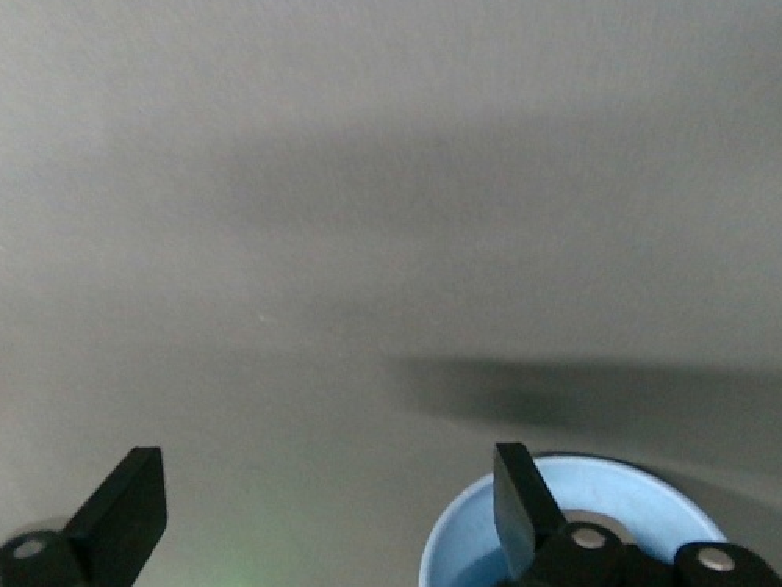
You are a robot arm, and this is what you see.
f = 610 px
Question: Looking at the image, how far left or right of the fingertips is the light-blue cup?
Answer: Right by 3.8 cm.

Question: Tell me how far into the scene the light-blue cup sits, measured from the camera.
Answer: Approx. 17.5 cm.

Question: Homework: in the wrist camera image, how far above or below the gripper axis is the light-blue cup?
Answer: Down by 2.7 cm.

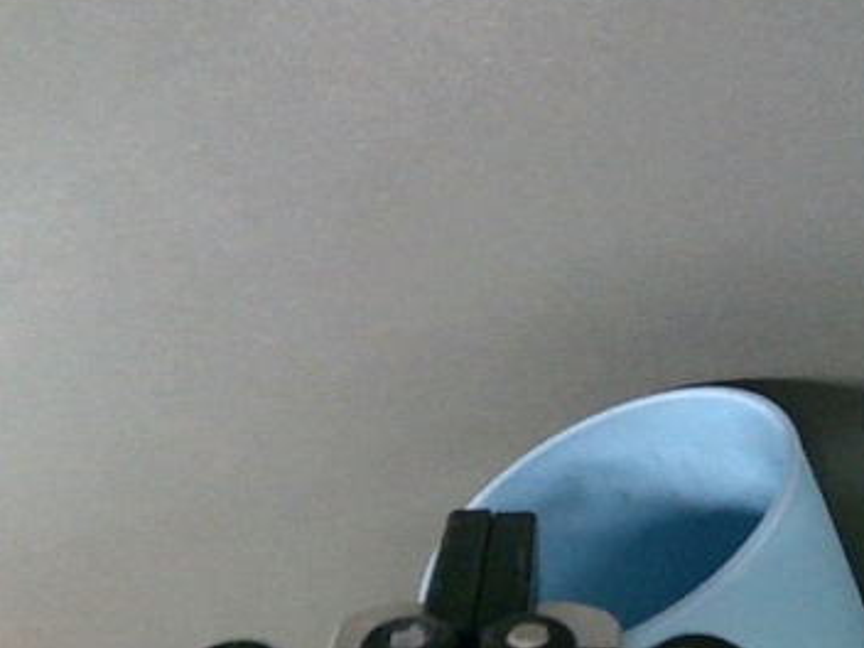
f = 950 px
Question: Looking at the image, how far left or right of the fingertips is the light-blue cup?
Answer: Right by 3.8 cm.

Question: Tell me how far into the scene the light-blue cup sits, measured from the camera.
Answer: Approx. 21.0 cm.

